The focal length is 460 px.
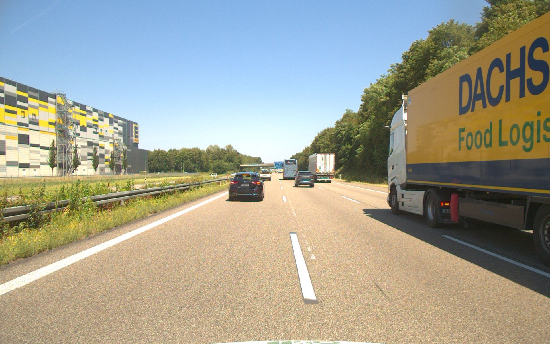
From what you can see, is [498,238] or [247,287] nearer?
[247,287]

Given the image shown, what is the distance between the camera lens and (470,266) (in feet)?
24.6

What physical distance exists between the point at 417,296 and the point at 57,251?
6519 millimetres

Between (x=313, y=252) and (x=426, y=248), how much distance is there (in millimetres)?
2362

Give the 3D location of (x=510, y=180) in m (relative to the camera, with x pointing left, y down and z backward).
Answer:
(-4.36, 0.21, -8.75)

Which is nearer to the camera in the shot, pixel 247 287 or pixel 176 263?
pixel 247 287

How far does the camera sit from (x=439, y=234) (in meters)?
11.4

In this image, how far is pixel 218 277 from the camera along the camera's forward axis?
6.69 metres

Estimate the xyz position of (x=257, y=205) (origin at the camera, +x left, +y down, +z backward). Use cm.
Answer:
(96, 152, -2037)

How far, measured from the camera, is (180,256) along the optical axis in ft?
27.2

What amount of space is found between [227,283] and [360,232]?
5.96 m

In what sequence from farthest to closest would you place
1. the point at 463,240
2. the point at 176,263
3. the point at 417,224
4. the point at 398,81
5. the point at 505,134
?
the point at 398,81 > the point at 417,224 > the point at 463,240 > the point at 505,134 > the point at 176,263

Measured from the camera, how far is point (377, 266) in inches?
294

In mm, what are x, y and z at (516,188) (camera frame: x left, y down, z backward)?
(-4347, 342, -8493)

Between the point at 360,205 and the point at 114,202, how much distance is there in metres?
10.3

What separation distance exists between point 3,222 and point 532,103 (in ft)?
34.1

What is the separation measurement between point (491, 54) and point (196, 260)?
23.2ft

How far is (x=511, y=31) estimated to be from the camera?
869 cm

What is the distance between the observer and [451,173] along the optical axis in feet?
37.8

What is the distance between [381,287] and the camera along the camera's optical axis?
6183mm

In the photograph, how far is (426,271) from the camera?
7114mm

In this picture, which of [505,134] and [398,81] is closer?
[505,134]

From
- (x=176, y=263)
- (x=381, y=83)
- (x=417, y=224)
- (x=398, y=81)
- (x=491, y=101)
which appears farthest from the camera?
(x=381, y=83)
